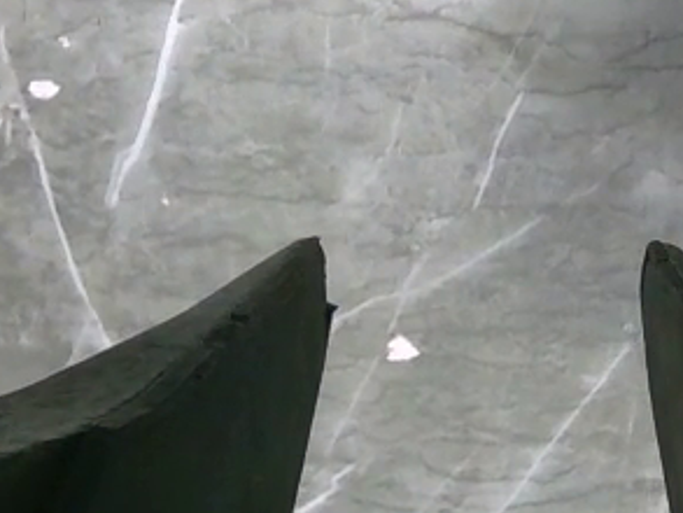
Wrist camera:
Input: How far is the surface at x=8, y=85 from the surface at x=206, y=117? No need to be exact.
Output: 5 cm.
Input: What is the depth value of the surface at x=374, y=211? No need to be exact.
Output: 22 cm.
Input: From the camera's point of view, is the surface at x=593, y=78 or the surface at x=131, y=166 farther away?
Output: The surface at x=131, y=166.
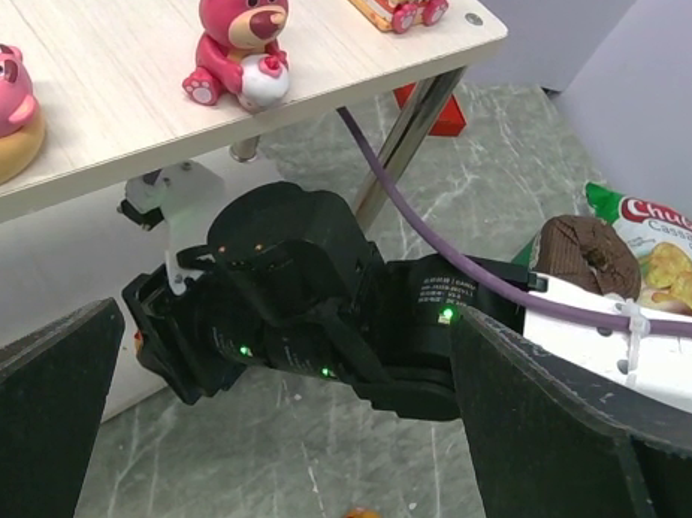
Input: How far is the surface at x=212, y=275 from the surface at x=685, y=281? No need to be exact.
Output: 58 cm.
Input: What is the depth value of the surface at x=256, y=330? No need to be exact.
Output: 34 cm.
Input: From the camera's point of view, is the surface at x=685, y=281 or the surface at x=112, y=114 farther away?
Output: The surface at x=685, y=281.
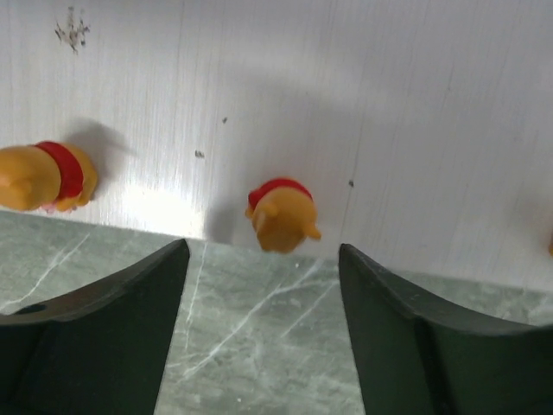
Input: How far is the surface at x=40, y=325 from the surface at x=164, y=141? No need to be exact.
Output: 12 cm.
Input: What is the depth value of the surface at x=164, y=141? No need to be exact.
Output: 16 cm.
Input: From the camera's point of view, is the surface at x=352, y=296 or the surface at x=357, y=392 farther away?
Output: The surface at x=357, y=392.
